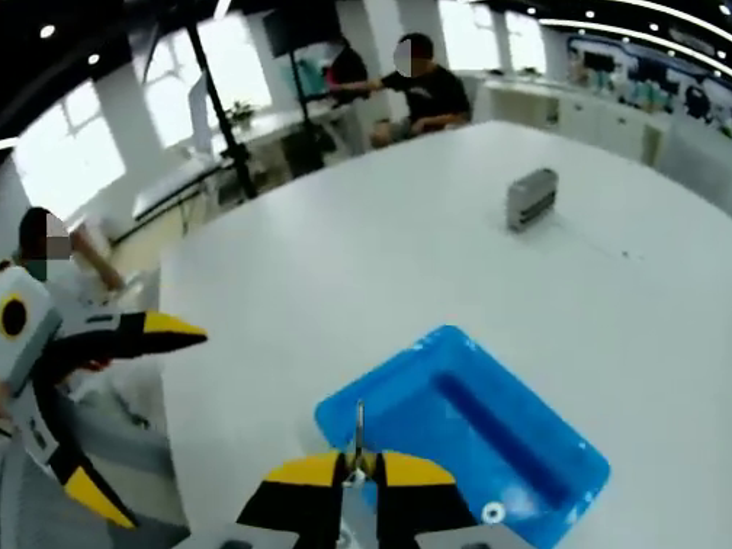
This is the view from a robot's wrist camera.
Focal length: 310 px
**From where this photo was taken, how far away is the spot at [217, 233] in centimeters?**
59.3

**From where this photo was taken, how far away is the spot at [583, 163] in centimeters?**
59.8

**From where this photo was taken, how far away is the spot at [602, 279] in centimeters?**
30.1

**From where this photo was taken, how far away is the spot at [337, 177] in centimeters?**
68.8

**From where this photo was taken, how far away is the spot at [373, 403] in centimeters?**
21.8

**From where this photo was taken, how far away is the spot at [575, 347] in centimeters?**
24.1

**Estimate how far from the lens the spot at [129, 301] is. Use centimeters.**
83.2

